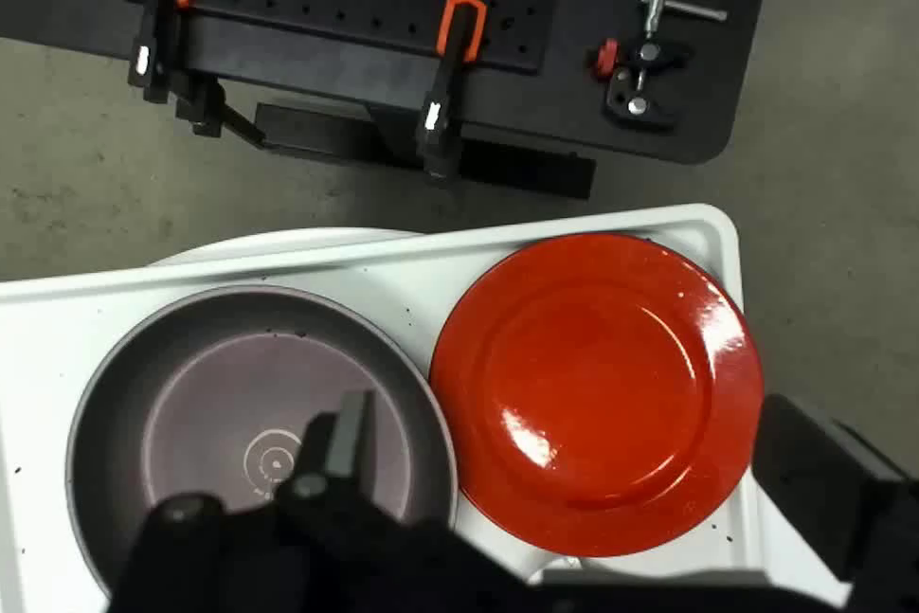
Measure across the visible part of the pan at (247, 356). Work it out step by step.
True span ≈ 28.3 cm
Opposite edges: (67, 458), (428, 387)
Span in pixels = sqrt((428 - 67)^2 + (458 - 387)^2) = 368 px
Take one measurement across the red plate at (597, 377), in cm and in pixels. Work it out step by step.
True span ≈ 25.1 cm
Opposite edges: (555, 239), (647, 548)
Span in pixels = sqrt((647 - 555)^2 + (548 - 239)^2) = 322 px
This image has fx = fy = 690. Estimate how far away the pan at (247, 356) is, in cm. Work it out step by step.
Depth = focal length * true span / span in pixels = 690 * 28.3 / 368 = 53.1 cm
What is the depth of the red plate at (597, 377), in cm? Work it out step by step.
Depth = focal length * true span / span in pixels = 690 * 25.1 / 322 = 53.8 cm
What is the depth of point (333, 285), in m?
0.575
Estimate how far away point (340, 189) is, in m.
1.299
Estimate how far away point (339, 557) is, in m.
0.100
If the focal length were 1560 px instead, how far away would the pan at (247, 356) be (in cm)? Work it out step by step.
Depth = focal length * true span / span in pixels = 1560 * 28.3 / 368 = 120.0 cm
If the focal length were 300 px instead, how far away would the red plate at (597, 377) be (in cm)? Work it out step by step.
Depth = focal length * true span / span in pixels = 300 * 25.1 / 322 = 23.4 cm
